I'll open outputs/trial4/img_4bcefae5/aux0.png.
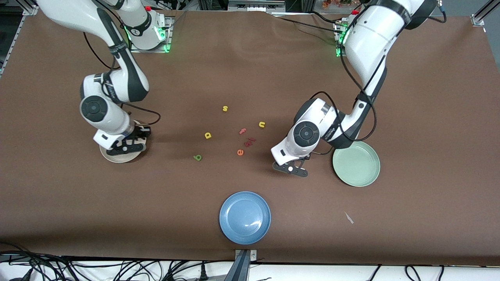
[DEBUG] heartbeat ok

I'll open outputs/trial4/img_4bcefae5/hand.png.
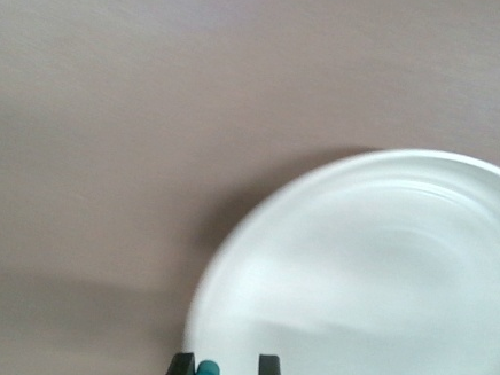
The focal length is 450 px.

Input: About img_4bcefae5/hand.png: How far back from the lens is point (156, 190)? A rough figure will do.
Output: 0.21 m
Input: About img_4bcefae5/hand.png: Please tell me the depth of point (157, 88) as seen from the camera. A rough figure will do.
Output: 0.20 m
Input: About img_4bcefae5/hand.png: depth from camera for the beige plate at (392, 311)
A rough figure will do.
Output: 0.22 m
